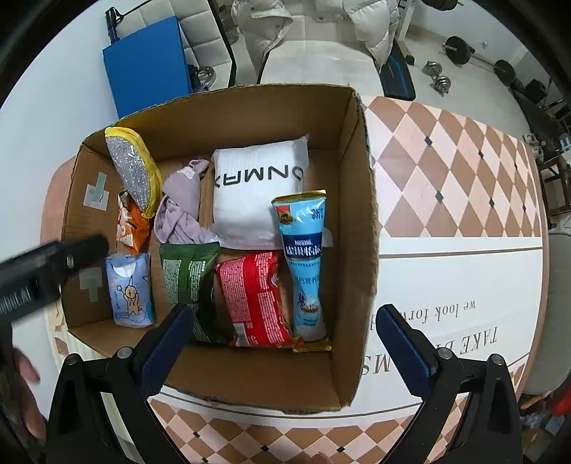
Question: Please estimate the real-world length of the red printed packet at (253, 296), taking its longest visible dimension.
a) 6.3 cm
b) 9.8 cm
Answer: b

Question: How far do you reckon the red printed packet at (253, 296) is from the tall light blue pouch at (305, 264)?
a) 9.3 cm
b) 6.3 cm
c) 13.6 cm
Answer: b

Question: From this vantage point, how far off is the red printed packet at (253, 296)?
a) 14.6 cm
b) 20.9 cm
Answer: b

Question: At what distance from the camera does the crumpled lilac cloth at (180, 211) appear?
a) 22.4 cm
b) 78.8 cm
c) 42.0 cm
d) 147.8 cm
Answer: a

